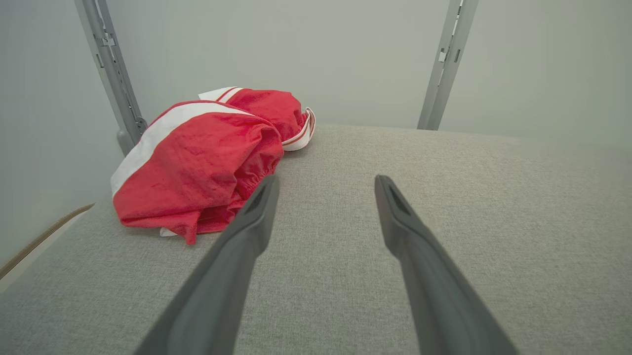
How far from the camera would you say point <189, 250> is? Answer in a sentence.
Point <189, 250> is at a depth of 23.4 centimeters.

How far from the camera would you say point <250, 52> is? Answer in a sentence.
Point <250, 52> is at a depth of 70.8 centimeters.

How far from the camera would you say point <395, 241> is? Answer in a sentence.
Point <395, 241> is at a depth of 8.1 centimeters.

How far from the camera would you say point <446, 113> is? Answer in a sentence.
Point <446, 113> is at a depth of 78.8 centimeters.

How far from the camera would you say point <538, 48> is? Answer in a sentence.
Point <538, 48> is at a depth of 65.8 centimeters.

